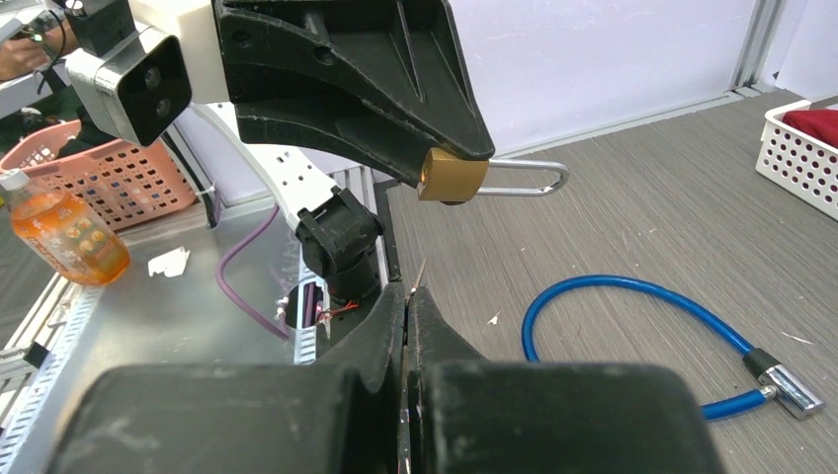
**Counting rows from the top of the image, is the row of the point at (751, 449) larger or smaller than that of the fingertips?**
larger

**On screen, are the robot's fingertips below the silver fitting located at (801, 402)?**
no

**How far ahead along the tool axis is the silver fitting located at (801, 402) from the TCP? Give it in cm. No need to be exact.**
roughly 4 cm

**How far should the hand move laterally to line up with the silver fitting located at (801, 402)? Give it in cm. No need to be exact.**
33 cm to the right

